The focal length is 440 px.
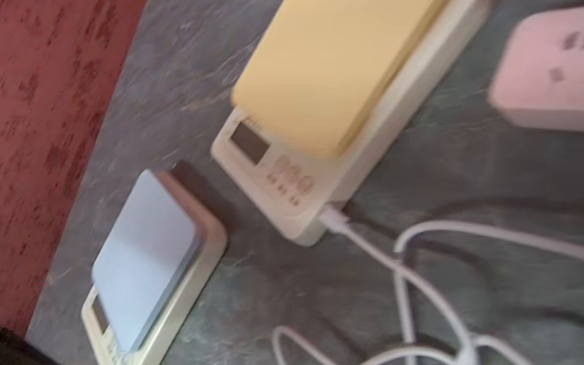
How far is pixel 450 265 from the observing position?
10.10 inches

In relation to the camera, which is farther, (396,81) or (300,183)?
(300,183)

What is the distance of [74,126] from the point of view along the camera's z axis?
0.633 m

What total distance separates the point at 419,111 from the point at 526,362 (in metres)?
0.139

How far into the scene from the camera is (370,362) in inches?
9.49

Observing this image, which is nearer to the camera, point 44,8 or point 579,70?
point 579,70

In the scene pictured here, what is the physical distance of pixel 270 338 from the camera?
304 mm

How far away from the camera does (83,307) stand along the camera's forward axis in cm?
44.5

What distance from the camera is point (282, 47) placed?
1.135 ft

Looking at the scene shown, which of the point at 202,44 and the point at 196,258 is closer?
the point at 196,258

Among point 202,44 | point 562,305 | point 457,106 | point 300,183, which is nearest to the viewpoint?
point 562,305

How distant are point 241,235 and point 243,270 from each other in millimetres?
28

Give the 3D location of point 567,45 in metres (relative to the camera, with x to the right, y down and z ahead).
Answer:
(0.111, -0.054, 0.234)

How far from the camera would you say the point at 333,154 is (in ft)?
0.943

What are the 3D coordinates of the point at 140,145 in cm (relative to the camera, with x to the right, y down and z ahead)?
(-18.7, -4.3, 51.7)

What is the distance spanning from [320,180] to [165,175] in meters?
0.187

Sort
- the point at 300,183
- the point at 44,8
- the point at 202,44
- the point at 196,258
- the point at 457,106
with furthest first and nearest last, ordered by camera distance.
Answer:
the point at 44,8 → the point at 202,44 → the point at 196,258 → the point at 300,183 → the point at 457,106

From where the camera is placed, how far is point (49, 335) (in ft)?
1.683

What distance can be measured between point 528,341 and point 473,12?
0.162 meters

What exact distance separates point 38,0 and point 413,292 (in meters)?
0.608

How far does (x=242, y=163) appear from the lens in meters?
0.353

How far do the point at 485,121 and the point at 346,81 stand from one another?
0.075 m

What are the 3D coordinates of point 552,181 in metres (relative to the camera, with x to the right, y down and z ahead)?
(0.112, 0.001, 0.245)
